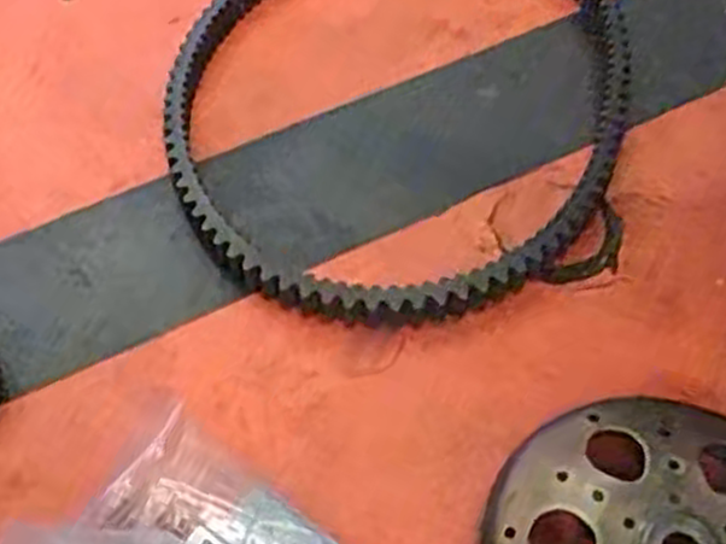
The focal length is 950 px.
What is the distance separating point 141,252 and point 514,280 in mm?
210

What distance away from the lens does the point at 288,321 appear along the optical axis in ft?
1.662

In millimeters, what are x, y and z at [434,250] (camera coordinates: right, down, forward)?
(40, -12, 537)

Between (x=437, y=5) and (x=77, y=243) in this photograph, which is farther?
(x=437, y=5)

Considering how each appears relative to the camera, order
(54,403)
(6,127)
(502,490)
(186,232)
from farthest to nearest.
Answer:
(6,127) → (186,232) → (54,403) → (502,490)

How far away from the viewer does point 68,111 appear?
60.0 centimetres

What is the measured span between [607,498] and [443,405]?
0.103m

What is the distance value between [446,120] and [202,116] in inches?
6.27

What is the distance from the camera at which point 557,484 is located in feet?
1.377

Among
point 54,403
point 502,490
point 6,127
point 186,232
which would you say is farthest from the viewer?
point 6,127

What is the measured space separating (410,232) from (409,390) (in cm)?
9.7

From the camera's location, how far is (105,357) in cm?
49.9

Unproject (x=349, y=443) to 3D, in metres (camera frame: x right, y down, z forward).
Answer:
(-0.007, 0.085, 0.479)

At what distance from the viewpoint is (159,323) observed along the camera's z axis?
51.4 centimetres

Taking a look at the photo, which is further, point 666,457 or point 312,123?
point 312,123

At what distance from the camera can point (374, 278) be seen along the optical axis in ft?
1.664

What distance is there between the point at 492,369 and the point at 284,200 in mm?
155

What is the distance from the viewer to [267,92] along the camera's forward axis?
60.9 centimetres

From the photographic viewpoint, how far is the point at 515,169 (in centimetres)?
59.2

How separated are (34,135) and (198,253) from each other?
0.147m

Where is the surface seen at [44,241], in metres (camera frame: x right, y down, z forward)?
(-0.186, -0.018, 0.546)

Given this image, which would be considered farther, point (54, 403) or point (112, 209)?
point (112, 209)

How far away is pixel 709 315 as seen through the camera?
531 mm
